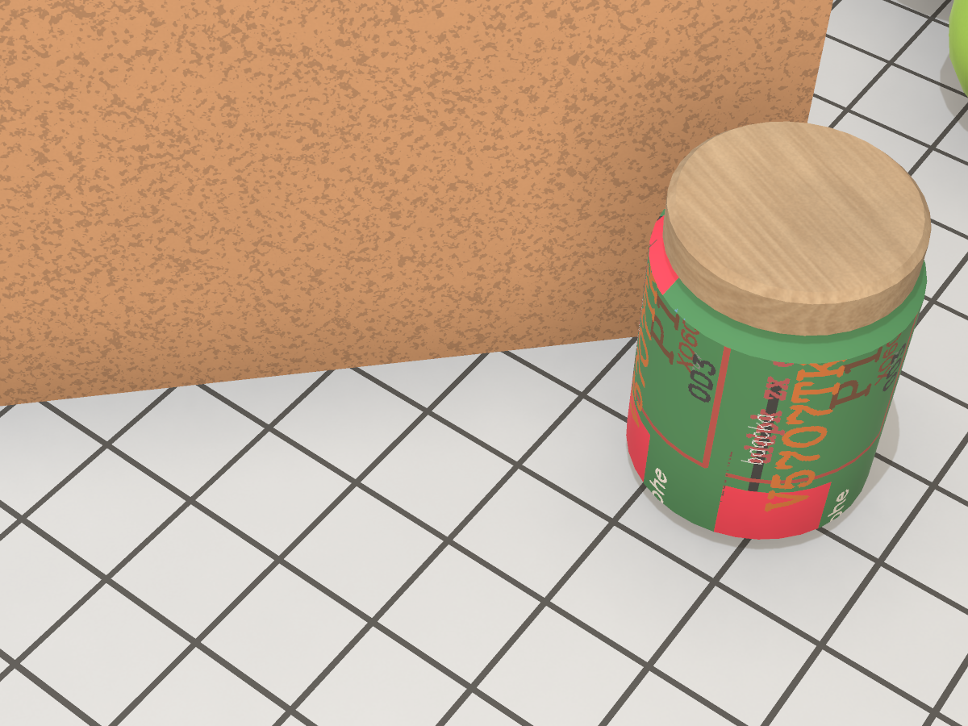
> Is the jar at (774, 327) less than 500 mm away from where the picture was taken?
Yes
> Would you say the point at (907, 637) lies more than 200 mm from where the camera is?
Yes
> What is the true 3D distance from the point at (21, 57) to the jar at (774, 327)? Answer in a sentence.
The 3D distance between the point at (21, 57) and the jar at (774, 327) comes to 192 mm.
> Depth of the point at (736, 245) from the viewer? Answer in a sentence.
The estimated depth of the point at (736, 245) from the camera is 392 mm.
